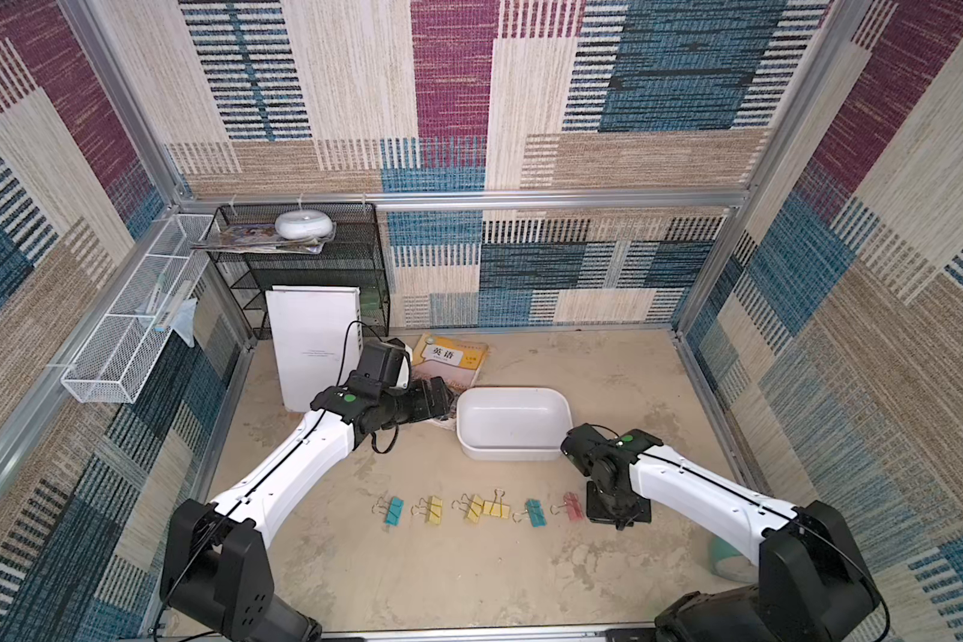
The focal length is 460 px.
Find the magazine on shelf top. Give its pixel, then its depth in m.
(264, 238), 0.920 m
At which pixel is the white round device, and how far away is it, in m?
(300, 224), 0.876 m
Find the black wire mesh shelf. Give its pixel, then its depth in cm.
(352, 258), 110.0 cm
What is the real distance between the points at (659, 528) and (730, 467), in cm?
24.3
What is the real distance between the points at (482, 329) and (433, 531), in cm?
58.1
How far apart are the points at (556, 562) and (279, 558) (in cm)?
52.1
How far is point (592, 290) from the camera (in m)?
1.189
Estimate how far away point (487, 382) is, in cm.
112.2
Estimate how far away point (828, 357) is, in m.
0.793
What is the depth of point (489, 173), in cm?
93.4
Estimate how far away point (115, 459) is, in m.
0.777
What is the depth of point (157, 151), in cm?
86.1
